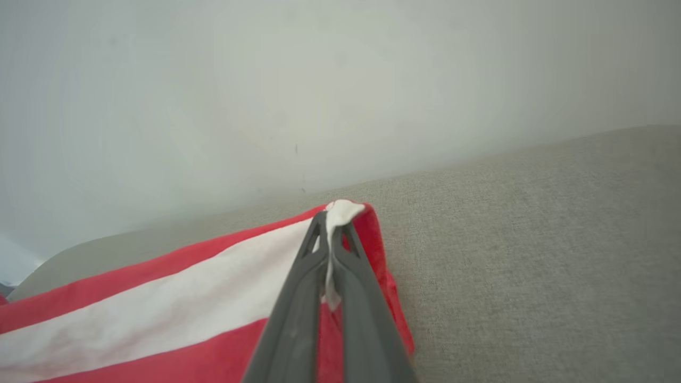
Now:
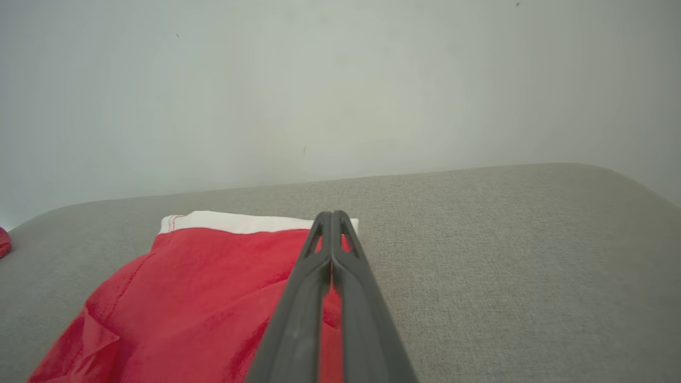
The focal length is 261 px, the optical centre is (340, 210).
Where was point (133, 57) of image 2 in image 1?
[86, 83]
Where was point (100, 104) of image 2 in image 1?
[75, 141]
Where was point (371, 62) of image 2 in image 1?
[362, 24]
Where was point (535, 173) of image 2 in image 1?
[627, 155]
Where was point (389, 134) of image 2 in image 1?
[401, 115]
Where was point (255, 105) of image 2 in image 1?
[230, 110]
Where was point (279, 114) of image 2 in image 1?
[261, 116]
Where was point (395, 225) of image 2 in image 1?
[424, 284]
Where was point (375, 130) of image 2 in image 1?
[383, 114]
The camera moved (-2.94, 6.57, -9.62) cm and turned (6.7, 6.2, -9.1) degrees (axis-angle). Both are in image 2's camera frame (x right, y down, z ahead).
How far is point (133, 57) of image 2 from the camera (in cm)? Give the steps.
In image 1: (86, 83)
Lens distortion: too large to triangulate
Depth by eye ≈ 49.2 cm
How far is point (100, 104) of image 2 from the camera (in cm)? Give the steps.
In image 1: (75, 141)
Lens distortion: too large to triangulate
Depth by eye ≈ 55.2 cm
